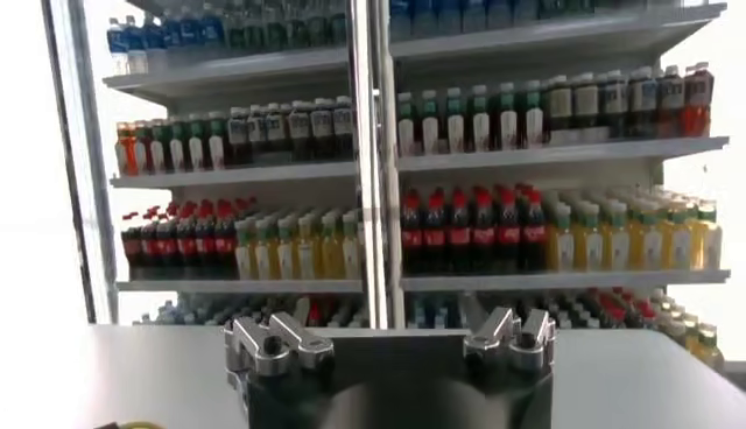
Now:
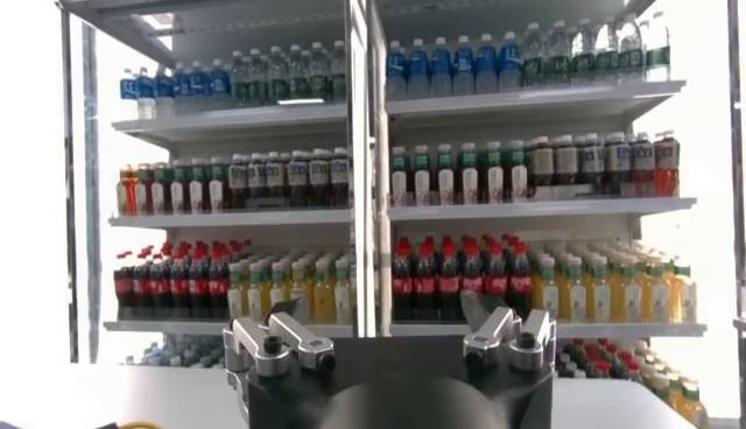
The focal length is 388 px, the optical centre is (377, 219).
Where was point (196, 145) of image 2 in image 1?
[194, 99]
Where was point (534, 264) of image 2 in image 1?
[549, 213]
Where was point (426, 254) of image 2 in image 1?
[435, 206]
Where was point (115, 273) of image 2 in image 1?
[123, 234]
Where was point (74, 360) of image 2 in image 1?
[91, 321]
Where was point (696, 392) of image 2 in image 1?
[713, 338]
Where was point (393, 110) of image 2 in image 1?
[398, 52]
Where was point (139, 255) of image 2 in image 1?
[145, 216]
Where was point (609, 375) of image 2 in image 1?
[623, 324]
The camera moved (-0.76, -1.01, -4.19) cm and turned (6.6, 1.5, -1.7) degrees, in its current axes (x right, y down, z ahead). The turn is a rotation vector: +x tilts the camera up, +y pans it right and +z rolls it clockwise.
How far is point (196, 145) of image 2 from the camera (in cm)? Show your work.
Match in image 1: (194, 99)
Lens distortion: small
Without the rotation = (194, 99) rotated by (-6.6, -1.5, 1.7) degrees = (190, 140)
Parallax in x = 190 - 196 = -6 px, too small to triangulate
Depth: about 164.9 cm
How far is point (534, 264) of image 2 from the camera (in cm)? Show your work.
Match in image 1: (549, 213)
Lens distortion: small
Without the rotation = (549, 213) rotated by (-6.6, -1.5, 1.7) degrees = (537, 263)
Parallax in x = 537 - 534 = 3 px, too small to triangulate
Depth: about 118.9 cm
